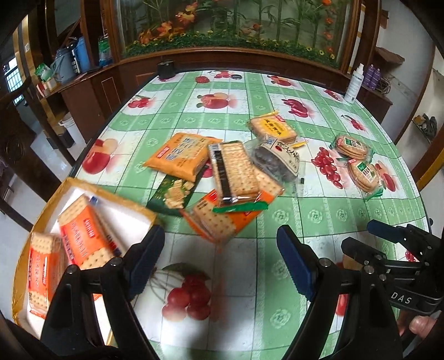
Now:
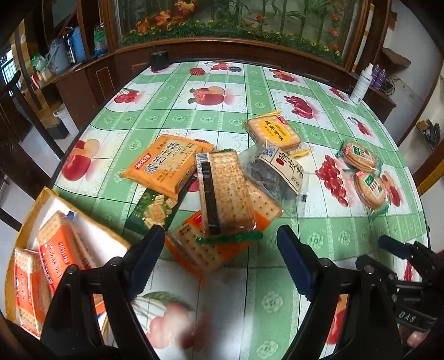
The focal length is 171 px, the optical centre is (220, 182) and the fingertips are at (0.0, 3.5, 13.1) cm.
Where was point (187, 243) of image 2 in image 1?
[204, 215]
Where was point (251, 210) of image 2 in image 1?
[257, 184]
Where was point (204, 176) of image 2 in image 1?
[217, 160]
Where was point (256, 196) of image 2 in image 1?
[261, 178]
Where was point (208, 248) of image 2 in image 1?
[222, 219]
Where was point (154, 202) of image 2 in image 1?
[173, 186]
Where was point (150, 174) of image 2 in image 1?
[170, 162]
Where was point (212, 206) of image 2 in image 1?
[225, 182]
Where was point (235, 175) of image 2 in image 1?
[242, 159]
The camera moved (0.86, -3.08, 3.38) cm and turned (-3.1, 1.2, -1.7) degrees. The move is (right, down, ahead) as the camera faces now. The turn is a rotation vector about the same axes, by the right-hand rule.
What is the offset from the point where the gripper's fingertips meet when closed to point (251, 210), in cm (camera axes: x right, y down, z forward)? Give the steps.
Same point in image 1: (257, 184)
Lens distortion: small
Without the rotation = (257, 184) rotated by (3.1, -1.2, 1.7) degrees = (253, 176)
Shift in y = 176 - 210 = -34 px
Pixels from centre = 176 - 182 = -6 px
Depth = (focal length · move down - pixels from centre · move ahead) / shift = (171 · (-3.08) - (-6) · 3.38) / (-34) = (-526.68 - (-20.28)) / (-34) = -506.4 / (-34) = 14.9 cm
Right of the camera = (x - centre x) · depth / focal length = (251 - 220) · 14.9 / 171 = 2.7 cm
Down from the camera = (y - centre y) · depth / focal length = (210 - 182) · 14.9 / 171 = 2.4 cm
From the fingertips = (right, down, depth) - fingertips = (2.7, 2.4, 14.9) - (0.0, 3.5, 13.1) = (2.7, -1.1, 1.8) cm
Between the fingers? no
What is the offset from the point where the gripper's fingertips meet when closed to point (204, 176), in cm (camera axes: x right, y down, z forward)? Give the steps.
Same point in image 1: (217, 160)
Lens distortion: small
Without the rotation = (217, 160) rotated by (3.1, -1.2, 1.7) degrees = (214, 150)
Shift in y = 150 - 176 = -26 px
Pixels from centre = 150 - 182 = -32 px
Depth = (focal length · move down - pixels from centre · move ahead) / shift = (171 · (-3.08) - (-32) · 3.38) / (-26) = (-526.68 - (-108.16)) / (-26) = -418.52 / (-26) = 16.1 cm
Right of the camera = (x - centre x) · depth / focal length = (204 - 220) · 16.1 / 171 = -1.5 cm
Down from the camera = (y - centre y) · depth / focal length = (176 - 182) · 16.1 / 171 = -0.6 cm
From the fingertips = (right, down, depth) - fingertips = (-1.5, -0.6, 16.1) - (0.0, 3.5, 13.1) = (-1.5, -4.1, 3.0) cm
Between the fingers? no
